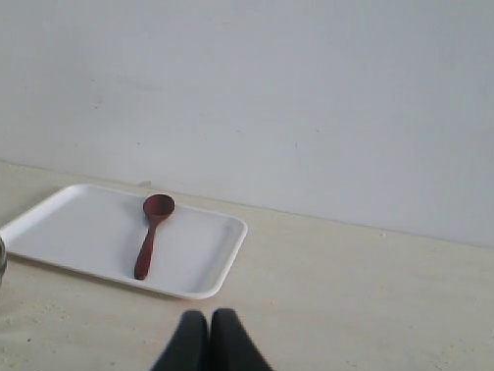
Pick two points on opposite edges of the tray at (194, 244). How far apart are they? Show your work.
True size ≈ 26.4 cm
Edge pixels: (21, 214), (233, 262)
Size in pixels = √((233 - 21)² + (262 - 214)²) = 217 px
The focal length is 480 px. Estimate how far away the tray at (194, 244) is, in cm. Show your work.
Depth = focal length × true size / size in pixels = 480 × 26.4 / 217 = 58.4 cm
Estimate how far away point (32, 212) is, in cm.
60.1
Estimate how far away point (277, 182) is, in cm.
68.5
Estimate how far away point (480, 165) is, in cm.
61.4
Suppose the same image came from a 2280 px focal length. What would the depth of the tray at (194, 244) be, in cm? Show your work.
Depth = focal length × true size / size in pixels = 2280 × 26.4 / 217 = 277.4 cm
